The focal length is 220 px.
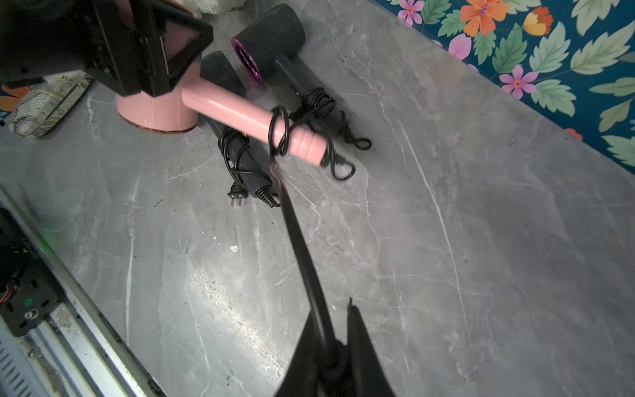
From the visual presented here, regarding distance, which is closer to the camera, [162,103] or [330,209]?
[162,103]

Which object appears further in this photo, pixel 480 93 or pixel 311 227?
pixel 480 93

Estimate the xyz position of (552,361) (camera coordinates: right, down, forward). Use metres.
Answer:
(0.311, 0.218, 0.308)

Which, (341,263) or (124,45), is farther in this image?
(341,263)

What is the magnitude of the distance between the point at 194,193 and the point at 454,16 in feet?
1.747

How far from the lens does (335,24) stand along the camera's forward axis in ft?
1.516

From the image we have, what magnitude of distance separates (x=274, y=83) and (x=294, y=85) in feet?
0.224

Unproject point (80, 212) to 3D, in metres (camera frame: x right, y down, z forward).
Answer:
(-0.420, 0.030, 0.378)

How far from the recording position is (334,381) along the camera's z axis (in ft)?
0.238

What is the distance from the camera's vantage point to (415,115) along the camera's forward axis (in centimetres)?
40.6

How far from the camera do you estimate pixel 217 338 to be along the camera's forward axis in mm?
325

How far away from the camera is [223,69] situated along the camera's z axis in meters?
0.363

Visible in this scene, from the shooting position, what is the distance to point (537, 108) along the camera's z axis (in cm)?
39.2

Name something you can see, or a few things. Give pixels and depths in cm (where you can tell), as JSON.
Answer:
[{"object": "black cord", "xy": [299, 241]}, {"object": "pink hair dryer", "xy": [233, 110], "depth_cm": 24.2}]

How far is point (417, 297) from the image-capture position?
332mm

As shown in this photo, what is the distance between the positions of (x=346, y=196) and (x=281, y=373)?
0.846 feet

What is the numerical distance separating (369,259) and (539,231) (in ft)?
0.891

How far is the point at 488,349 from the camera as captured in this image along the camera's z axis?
1.028ft
